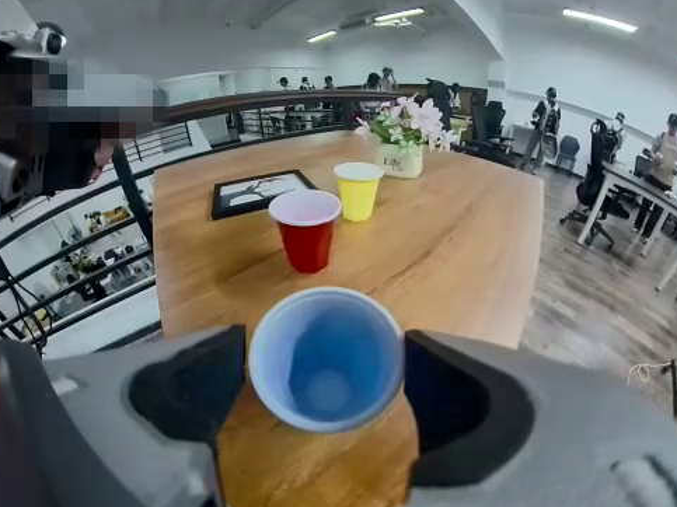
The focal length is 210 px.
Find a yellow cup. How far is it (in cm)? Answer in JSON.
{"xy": [358, 189], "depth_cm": 29.3}
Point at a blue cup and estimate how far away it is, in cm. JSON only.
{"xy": [327, 360], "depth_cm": 10.5}
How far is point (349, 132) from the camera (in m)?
1.096
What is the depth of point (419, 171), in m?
0.483
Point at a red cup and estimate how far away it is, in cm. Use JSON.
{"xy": [306, 228], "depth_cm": 19.2}
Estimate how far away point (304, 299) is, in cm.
10.2
